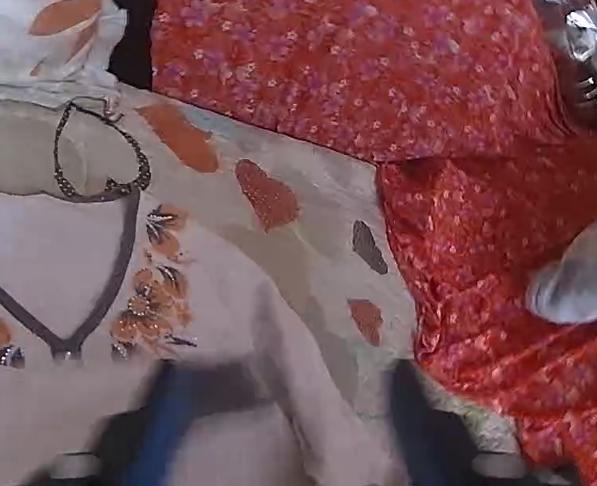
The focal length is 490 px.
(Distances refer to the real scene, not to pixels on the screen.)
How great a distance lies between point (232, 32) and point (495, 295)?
521 mm

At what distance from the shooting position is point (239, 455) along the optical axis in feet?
1.120

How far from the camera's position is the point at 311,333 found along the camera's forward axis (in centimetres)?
48.9

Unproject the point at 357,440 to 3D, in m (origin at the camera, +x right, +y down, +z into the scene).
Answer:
(0.058, 0.191, 0.447)

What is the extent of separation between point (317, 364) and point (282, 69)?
1.200 ft

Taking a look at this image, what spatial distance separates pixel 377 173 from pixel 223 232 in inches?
15.55

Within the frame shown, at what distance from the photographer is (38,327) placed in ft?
0.955

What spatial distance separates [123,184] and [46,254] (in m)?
0.115

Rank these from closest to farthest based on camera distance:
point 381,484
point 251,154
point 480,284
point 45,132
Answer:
point 45,132
point 381,484
point 251,154
point 480,284

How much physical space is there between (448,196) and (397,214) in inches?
3.47

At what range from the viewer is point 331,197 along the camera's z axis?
65.9 centimetres

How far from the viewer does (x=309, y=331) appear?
1.539 ft

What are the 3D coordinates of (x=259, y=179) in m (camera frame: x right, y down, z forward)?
(-0.045, -0.074, 0.567)

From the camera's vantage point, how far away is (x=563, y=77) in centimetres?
76.1

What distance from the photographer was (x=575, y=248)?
566 millimetres

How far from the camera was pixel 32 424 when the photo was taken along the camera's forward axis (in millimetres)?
253

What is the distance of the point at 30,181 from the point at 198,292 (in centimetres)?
16.9

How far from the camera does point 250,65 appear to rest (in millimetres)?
582

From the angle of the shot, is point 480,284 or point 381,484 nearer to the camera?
point 381,484

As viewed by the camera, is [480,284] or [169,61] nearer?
[169,61]

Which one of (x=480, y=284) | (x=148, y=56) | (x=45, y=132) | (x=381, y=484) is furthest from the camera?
(x=480, y=284)

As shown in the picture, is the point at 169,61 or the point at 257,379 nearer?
the point at 257,379

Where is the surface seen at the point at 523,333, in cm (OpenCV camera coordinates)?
(33.0, 13.2, 65.6)
